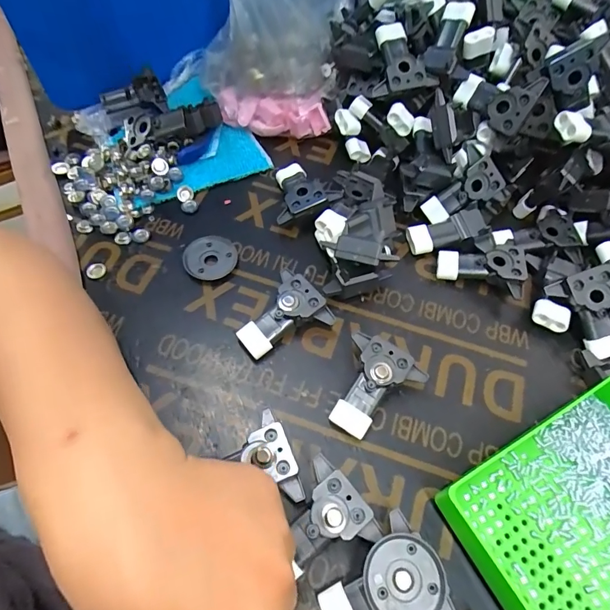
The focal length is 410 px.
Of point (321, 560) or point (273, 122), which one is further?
point (273, 122)

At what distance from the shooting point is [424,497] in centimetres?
26.1

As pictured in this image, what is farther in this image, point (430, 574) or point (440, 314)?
point (440, 314)

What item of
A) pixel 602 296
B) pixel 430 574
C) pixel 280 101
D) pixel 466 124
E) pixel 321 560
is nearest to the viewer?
pixel 430 574

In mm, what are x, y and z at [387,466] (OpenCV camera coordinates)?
(54, 107, 270)

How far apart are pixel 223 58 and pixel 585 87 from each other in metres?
0.311

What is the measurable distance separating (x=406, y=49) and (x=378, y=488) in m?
0.370

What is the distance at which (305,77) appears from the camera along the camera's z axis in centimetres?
40.5

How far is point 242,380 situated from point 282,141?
0.835 feet

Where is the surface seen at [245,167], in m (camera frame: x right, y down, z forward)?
(-0.057, -0.131, 0.390)

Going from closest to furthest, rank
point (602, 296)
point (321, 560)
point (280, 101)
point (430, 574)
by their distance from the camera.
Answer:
point (430, 574)
point (321, 560)
point (602, 296)
point (280, 101)

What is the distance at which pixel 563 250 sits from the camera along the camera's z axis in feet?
1.124

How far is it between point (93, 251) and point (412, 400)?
0.279 meters

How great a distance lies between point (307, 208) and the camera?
13.49 inches

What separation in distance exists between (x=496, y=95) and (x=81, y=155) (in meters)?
0.373

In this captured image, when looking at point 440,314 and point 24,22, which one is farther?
point 24,22

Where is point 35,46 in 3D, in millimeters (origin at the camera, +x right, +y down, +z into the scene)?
(-320, -307, 487)

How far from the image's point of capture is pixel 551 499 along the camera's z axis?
9.91 inches

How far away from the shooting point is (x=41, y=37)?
0.463m

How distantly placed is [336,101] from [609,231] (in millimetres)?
271

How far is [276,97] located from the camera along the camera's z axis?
0.409 m

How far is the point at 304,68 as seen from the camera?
40.3cm

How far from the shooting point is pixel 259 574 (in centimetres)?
15.9
